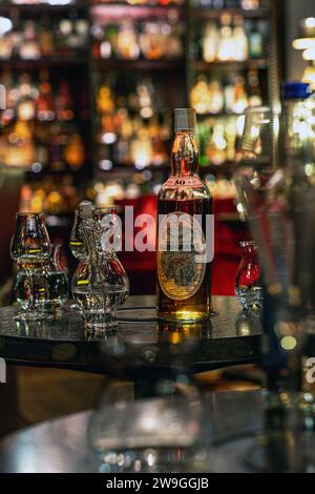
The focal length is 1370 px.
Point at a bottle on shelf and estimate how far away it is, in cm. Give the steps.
Pixel: (182, 209)
Edge pixels: (182, 318), (184, 108)
Span in the image = √((184 - 182)² + (318 - 108)²) = 210 px
True span ≈ 28.9 cm
Distance from the camera = focal length · true span / span in the image = 1370 · 28.9 / 210 = 188.5 cm
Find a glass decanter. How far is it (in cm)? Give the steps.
Pixel: (100, 271)
Edge pixels: (91, 204), (101, 330)
Span in the image = √((101 - 91)² + (330 - 204)²) = 126 px
True span ≈ 17.2 cm
Distance from the camera = focal length · true span / span in the image = 1370 · 17.2 / 126 = 187.0 cm
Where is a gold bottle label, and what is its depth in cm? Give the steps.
Pixel: (180, 255)
Edge pixels: (179, 212), (181, 300)
Span in the image = √((181 - 179)² + (300 - 212)²) = 88 px
True span ≈ 11.9 cm
Distance from the camera = focal length · true span / span in the image = 1370 · 11.9 / 88 = 185.3 cm
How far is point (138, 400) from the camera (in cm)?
116.9
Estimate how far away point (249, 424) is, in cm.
132.6
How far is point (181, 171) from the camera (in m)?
1.925
